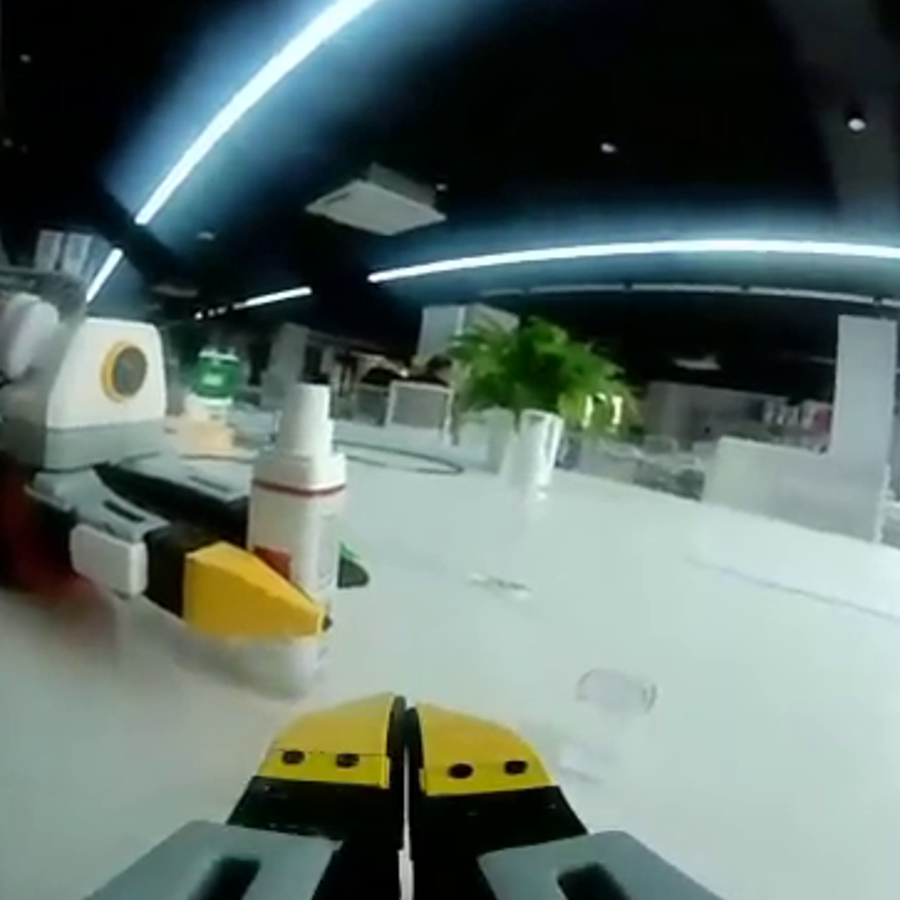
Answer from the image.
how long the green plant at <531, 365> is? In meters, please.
0.340 meters
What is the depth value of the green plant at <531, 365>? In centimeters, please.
92.2 centimeters
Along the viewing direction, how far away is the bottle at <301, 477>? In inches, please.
6.7 inches
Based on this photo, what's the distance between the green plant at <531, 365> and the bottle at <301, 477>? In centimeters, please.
80.6 centimeters
